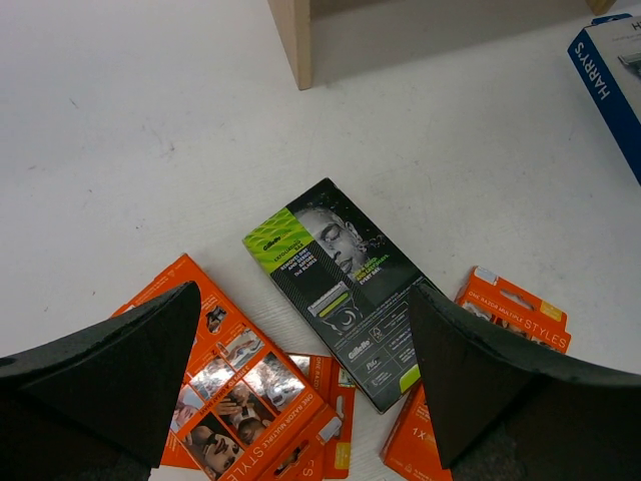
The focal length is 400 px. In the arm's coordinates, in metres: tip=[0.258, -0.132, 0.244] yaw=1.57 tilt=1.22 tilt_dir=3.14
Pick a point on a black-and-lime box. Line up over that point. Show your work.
Black-and-lime box: pixel (339, 270)
Where the gripper would land: (313, 345)
Offset right in the image ≈ 0.021 m
Offset up in the image ≈ 0.054 m
Image right, in the arm's axes = (cos(yaw), sin(yaw)) = (cos(1.57), sin(1.57)) = (0.001, 1.000)
Image up, in the arm's axes = (-sin(yaw), cos(yaw)) = (-1.000, 0.001)
Move = offset right · image right + offset up · image up = 0.021 · (0.001, 1.000) + 0.054 · (-1.000, 0.001) = (-0.054, 0.021) m
New position = tip + move = (0.258, -0.132) + (-0.054, 0.021) = (0.204, -0.111) m
Length of the move = √((-0.054)² + 0.021²) = 0.058 m
Lined up already (within 0.02 m)? 0.058 ≥ 0.02, so no
